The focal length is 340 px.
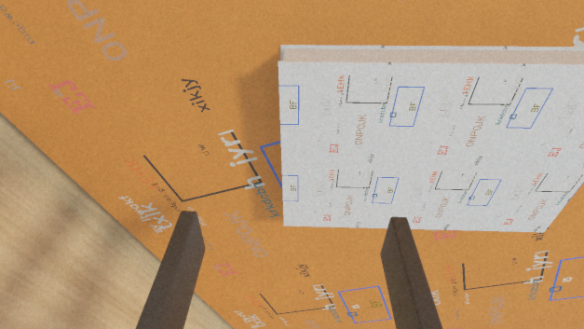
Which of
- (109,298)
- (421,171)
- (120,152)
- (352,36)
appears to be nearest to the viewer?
(352,36)

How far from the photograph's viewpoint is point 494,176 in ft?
0.65

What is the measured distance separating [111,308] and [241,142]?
0.18 metres

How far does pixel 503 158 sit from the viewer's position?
190 mm

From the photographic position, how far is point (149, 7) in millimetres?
162

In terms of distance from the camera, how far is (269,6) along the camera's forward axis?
159mm

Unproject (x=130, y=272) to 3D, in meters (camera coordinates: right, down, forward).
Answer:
(-0.141, 0.094, 0.295)

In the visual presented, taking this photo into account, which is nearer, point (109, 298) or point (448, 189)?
point (448, 189)

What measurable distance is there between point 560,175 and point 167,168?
0.797ft

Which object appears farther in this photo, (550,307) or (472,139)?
(550,307)

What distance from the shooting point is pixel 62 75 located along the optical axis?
0.19 meters

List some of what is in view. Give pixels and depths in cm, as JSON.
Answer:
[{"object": "book", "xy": [432, 135], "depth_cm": 18.1}]

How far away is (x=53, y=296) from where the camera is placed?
22.7cm

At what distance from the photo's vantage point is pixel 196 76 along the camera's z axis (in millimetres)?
185

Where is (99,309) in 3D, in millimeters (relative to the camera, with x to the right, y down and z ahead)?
(-147, 111, 257)

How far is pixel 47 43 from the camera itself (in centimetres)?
17.5

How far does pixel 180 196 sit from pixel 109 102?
0.272ft

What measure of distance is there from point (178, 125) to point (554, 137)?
210mm
